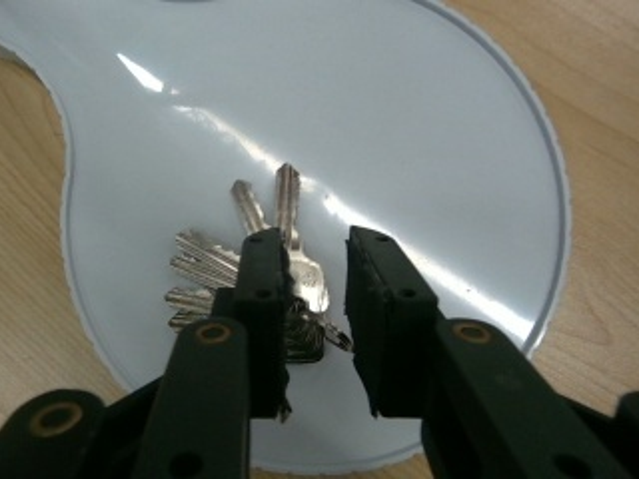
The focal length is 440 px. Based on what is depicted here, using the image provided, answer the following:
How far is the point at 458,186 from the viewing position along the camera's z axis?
15.0 centimetres

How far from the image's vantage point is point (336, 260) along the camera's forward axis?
0.147 m

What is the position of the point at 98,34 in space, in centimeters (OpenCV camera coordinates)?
(-8.0, -7.5, 15.0)

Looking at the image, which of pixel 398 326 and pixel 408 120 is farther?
pixel 408 120

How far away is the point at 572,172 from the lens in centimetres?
16.2

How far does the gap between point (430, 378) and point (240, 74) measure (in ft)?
0.396

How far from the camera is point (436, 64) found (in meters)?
0.153

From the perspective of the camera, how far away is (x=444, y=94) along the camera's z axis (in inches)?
5.98

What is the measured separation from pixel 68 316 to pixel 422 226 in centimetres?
13.1

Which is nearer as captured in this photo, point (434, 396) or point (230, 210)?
point (434, 396)

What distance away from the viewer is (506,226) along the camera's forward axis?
0.489 feet

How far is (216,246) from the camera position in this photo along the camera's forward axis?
0.145 metres

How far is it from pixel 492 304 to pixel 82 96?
158 mm

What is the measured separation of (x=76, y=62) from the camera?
0.148 m

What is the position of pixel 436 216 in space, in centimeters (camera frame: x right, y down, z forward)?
(3.9, -0.8, 14.9)

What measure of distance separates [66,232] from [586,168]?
18.3 centimetres

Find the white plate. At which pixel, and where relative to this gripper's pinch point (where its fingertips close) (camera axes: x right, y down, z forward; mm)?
(356,98), offset (14, -55, 39)

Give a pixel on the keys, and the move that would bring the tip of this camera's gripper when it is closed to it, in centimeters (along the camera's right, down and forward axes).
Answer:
(204, 262), offset (-3.7, 0.1, 3.1)
